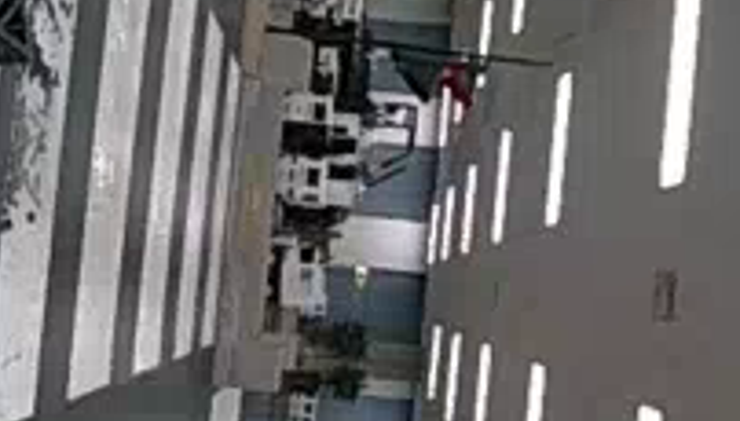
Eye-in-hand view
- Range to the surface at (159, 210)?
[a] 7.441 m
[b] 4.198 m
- b
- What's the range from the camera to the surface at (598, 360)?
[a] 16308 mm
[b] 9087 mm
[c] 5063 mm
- c
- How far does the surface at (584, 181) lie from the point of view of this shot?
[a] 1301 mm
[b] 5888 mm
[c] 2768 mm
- b
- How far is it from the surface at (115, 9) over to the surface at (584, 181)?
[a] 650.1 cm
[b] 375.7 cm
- b
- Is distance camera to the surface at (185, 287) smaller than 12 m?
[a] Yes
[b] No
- a
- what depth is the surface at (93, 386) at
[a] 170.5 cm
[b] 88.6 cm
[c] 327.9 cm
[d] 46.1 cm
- c
